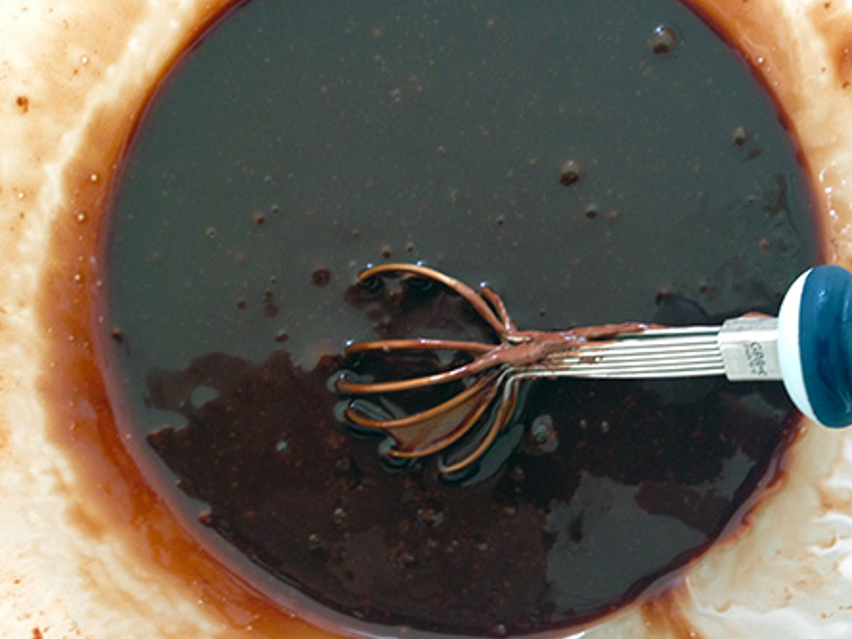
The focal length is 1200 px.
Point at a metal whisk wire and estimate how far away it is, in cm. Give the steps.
Location: (533, 362)
Opposite edges: (341, 393), (770, 335)
Span in the image = √((770 − 341)² + (393 − 335)²) = 433 px
True span ≈ 10.6 cm
Distance from the camera = focal length × true span ÷ span in the image = 1200 × 10.6 ÷ 433 = 29.4 cm
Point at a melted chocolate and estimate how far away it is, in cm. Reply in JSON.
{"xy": [460, 184], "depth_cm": 31.1}
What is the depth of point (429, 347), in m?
0.303
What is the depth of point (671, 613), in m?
0.323
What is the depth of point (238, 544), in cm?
32.4
